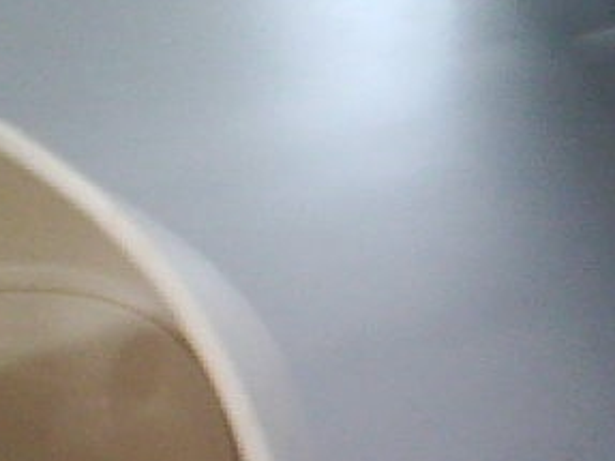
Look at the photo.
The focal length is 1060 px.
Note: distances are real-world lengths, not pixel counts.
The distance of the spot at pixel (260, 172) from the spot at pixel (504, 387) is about 0.5 m.
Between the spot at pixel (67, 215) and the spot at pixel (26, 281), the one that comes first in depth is the spot at pixel (67, 215).
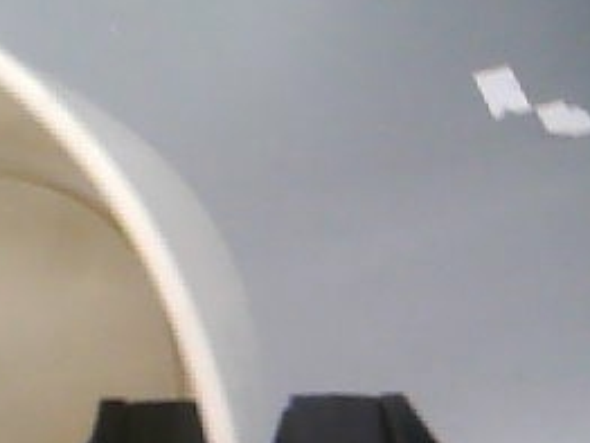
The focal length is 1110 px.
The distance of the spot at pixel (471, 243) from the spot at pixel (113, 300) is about 1.1 m.
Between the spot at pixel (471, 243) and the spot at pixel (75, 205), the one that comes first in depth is the spot at pixel (75, 205).
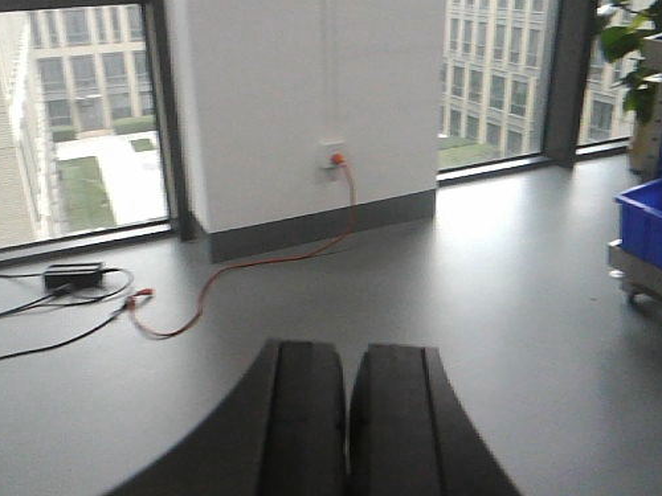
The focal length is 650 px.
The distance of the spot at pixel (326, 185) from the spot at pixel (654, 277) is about 1.2 m.
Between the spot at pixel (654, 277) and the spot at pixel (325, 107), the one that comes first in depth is the spot at pixel (654, 277).
